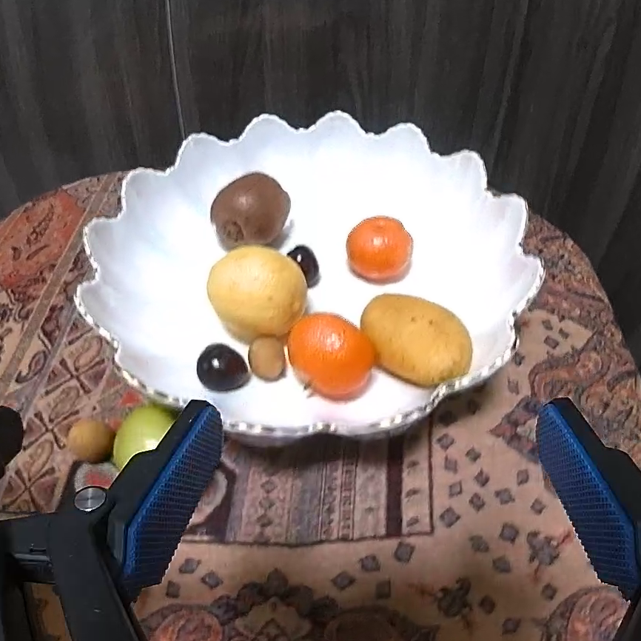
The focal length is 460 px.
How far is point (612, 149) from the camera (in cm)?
41.5
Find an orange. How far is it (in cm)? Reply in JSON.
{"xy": [332, 354], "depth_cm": 22.6}
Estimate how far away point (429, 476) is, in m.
0.225
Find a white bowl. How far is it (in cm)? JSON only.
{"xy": [340, 174], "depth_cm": 37.1}
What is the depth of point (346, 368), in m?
0.227
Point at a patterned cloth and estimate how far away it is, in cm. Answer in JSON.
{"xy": [414, 578], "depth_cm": 18.4}
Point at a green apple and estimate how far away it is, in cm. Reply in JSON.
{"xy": [147, 424], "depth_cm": 18.9}
